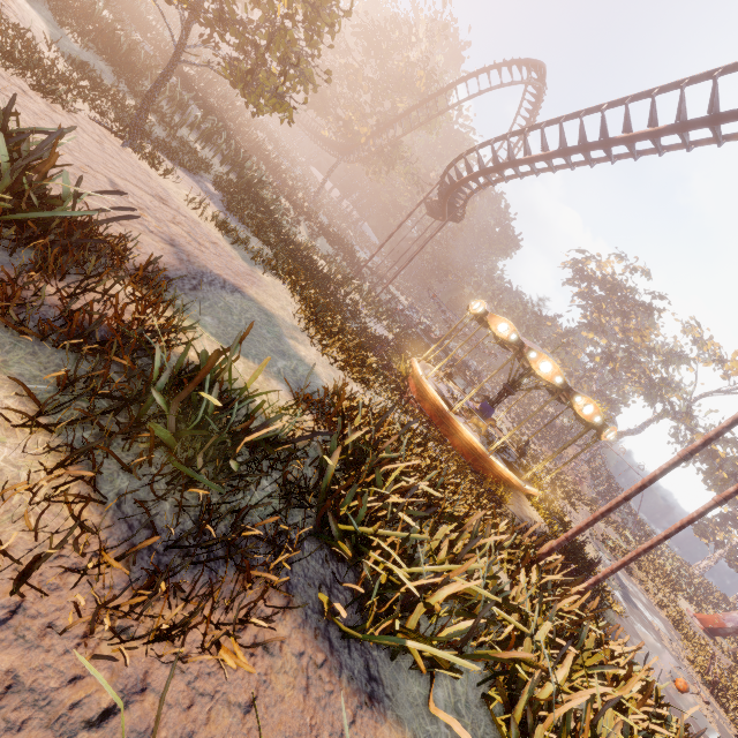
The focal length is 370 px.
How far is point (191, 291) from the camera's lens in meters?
6.06

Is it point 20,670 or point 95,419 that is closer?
point 20,670

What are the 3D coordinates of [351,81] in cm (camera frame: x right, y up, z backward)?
(-173, 2778, -3562)

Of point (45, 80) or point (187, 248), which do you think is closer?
point (187, 248)

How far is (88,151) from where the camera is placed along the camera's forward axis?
23.5ft

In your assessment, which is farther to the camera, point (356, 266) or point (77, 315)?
point (356, 266)

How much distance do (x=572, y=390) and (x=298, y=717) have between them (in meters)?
12.3

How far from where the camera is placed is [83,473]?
95.7 inches

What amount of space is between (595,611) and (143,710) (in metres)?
7.15

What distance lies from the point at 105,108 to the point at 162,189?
11.0 ft

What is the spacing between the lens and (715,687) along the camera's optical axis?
64.3ft

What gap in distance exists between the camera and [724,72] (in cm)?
1140

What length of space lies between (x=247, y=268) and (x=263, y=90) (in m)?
4.06

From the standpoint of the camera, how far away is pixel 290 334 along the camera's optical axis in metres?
7.84

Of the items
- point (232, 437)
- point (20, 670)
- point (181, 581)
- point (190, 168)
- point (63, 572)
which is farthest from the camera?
point (190, 168)

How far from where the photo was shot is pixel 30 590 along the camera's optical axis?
205 centimetres

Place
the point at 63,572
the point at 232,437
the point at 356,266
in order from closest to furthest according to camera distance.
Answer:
the point at 63,572 → the point at 232,437 → the point at 356,266

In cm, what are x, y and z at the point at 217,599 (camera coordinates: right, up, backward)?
(-113, -172, -275)

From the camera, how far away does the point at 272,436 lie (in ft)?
14.3

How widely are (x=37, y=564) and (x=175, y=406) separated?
1487mm

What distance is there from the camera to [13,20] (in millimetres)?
8344

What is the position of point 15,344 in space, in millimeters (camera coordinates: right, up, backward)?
(-2950, 207, -3080)

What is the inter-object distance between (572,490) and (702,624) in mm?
13939
